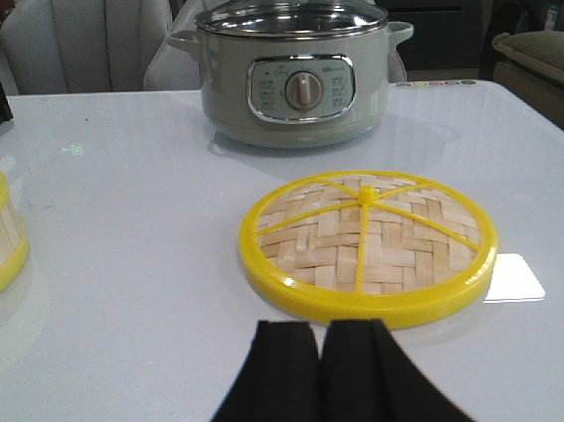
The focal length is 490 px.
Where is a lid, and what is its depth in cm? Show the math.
Pixel: (392, 246)
Opposite edges: (240, 237), (494, 257)
Apparent size = sqrt((494 - 240)^2 + (257 - 237)^2) = 255 px
Physical size: about 20.5 cm
Distance from the camera = focal length * physical size / apparent size = 490 * 20.5 / 255 = 39.4 cm
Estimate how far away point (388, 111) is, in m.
0.74
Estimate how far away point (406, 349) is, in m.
0.33
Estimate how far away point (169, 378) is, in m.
0.31
